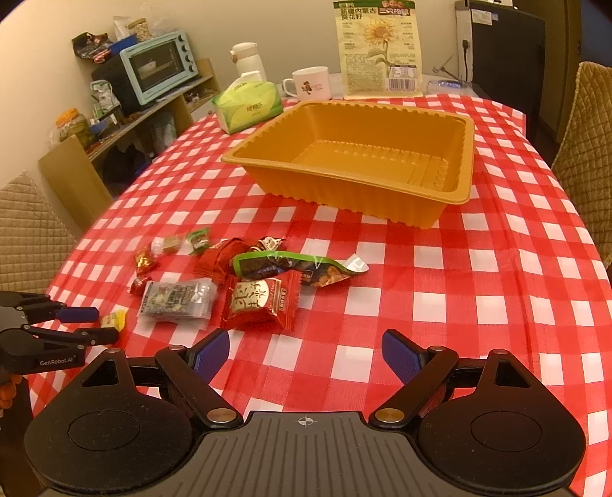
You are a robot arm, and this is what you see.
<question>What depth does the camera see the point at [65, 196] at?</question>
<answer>~85.5 centimeters</answer>
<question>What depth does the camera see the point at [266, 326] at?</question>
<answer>~23.4 centimeters</answer>
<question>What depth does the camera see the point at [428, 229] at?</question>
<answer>~27.3 centimeters</answer>
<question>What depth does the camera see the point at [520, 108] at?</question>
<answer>~70.3 centimeters</answer>
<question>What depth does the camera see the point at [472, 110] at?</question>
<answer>~46.6 centimeters</answer>
